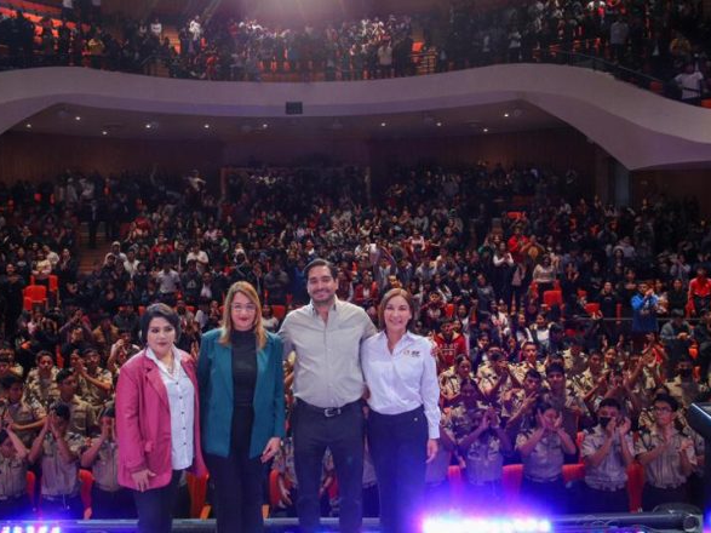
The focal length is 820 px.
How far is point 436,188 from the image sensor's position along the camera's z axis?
62.4 ft

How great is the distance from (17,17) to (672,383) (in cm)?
1285

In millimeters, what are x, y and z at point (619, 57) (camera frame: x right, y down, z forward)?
(4461, -3536, 14037)

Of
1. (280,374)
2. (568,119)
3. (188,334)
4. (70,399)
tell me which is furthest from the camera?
(568,119)

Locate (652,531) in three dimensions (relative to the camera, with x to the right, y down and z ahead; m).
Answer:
(1.44, 1.29, 4.05)

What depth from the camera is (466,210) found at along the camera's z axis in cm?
1676

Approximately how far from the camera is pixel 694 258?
12948mm

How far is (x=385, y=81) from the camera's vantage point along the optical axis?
1733cm

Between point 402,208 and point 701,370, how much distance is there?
32.7 feet

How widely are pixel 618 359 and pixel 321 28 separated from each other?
569 inches

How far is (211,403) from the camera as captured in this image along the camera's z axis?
3794 millimetres

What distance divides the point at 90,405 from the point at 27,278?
5966mm

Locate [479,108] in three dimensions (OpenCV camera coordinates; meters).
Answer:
(2.64, -3.39, 17.65)

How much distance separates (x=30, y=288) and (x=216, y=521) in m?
8.43

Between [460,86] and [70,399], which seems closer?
[70,399]

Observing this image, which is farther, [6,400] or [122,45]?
[122,45]

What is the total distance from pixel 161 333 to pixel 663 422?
11.3 ft

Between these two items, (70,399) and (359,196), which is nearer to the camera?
(70,399)

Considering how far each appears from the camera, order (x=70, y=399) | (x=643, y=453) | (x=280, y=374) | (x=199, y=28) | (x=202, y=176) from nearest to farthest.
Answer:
1. (x=280, y=374)
2. (x=643, y=453)
3. (x=70, y=399)
4. (x=199, y=28)
5. (x=202, y=176)

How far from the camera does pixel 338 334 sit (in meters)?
3.97

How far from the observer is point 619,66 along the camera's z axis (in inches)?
547

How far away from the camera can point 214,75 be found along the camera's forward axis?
678 inches

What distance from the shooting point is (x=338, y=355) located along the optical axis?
13.0ft
